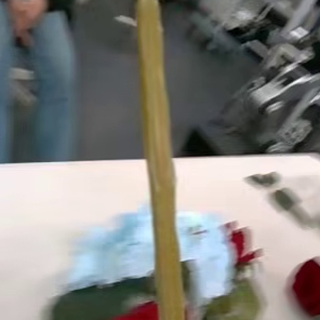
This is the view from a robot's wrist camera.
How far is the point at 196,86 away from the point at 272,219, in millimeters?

roughly 3225 mm

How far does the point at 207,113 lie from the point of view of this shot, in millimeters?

roughly 3456 mm

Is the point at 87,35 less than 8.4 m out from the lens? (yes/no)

yes

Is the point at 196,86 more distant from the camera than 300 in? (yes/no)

no

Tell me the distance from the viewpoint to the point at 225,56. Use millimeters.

roughly 5377 mm

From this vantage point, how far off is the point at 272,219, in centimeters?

roughly 76.7 cm

